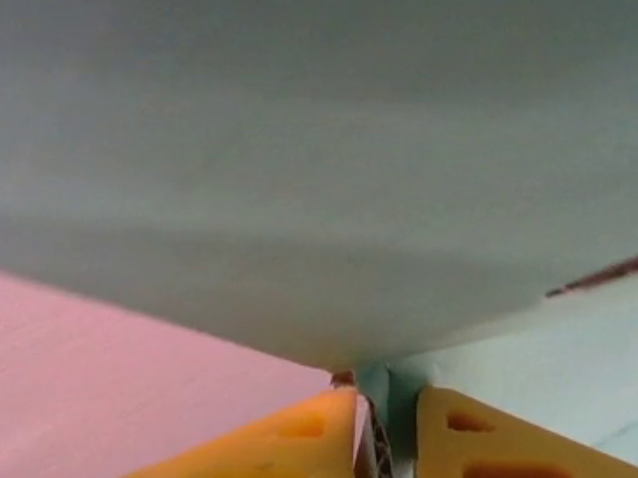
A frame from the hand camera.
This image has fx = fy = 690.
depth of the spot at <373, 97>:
3.8 inches
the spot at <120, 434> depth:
4.9 inches
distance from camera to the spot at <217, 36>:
3.6 inches
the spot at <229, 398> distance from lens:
5.3 inches
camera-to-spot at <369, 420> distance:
3.3 inches
